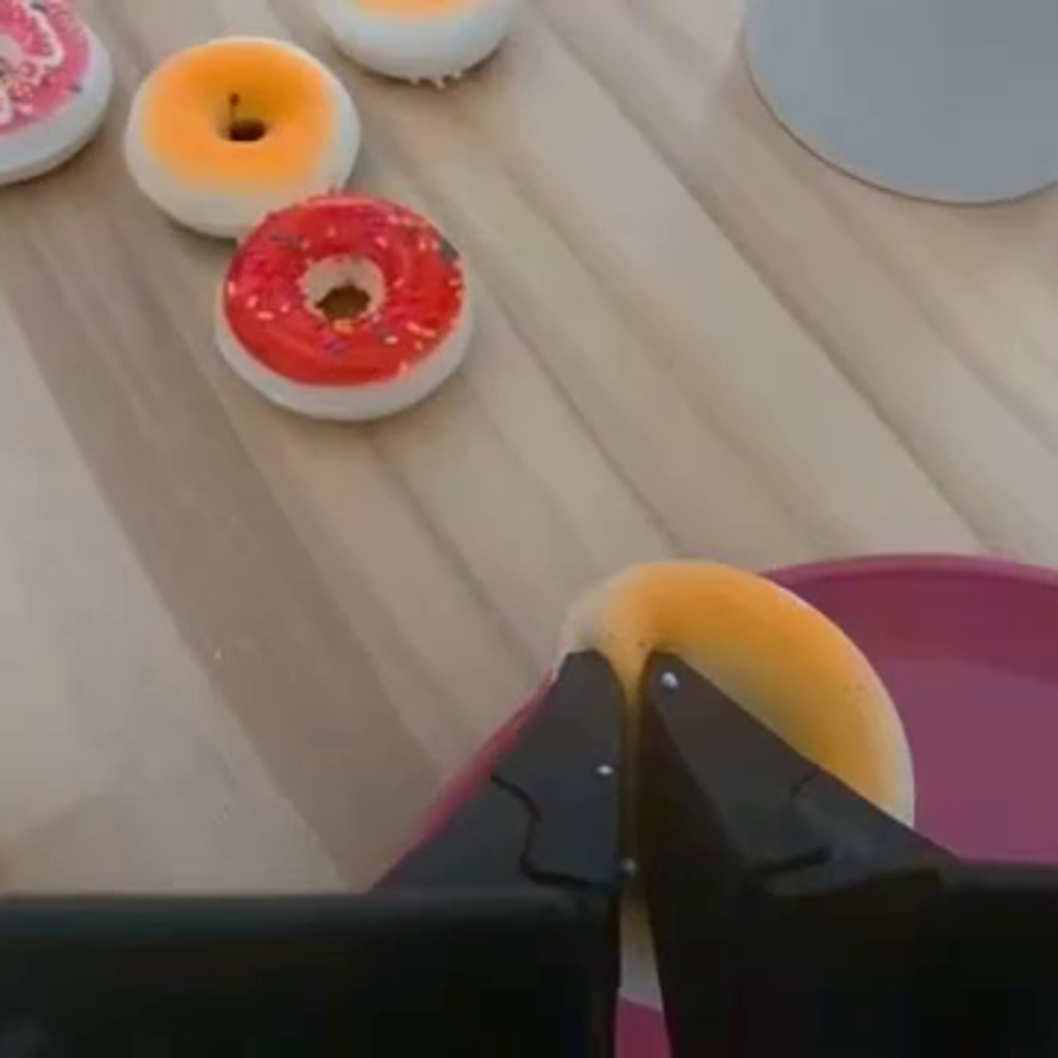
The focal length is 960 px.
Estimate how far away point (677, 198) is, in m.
0.22
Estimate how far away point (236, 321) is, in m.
0.18
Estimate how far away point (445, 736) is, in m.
0.17
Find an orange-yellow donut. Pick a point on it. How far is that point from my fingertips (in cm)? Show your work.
Where the fingertips would meet: at (624, 699), depth ≈ 10.9 cm
Orange-yellow donut: at (239, 127), depth ≈ 20.5 cm
Ahead = object depth - fingertip depth = 20.5 - 10.9 = 9.6 cm
Right of the fingertips ≈ -7.3 cm
Down from the fingertips ≈ -10.6 cm
Total distance = √(ahead² + right² + down²) = √(9.6² + (-7.3)² + (-10.6)²) = 16.1 cm
